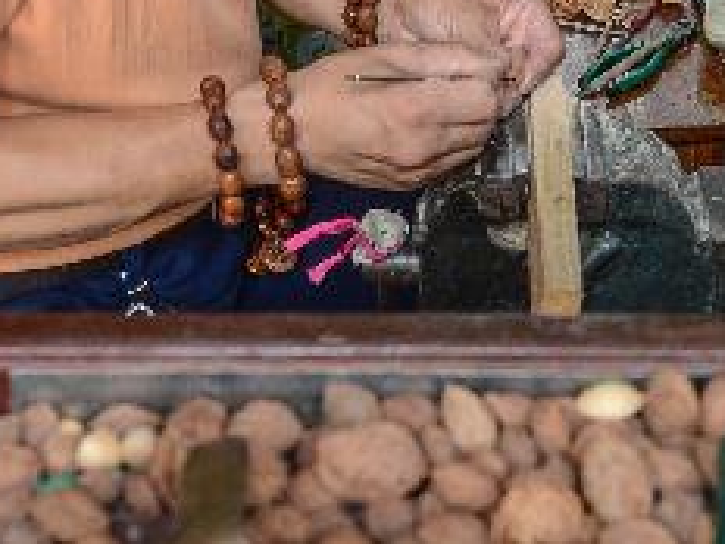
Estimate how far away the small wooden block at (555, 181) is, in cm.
127.8
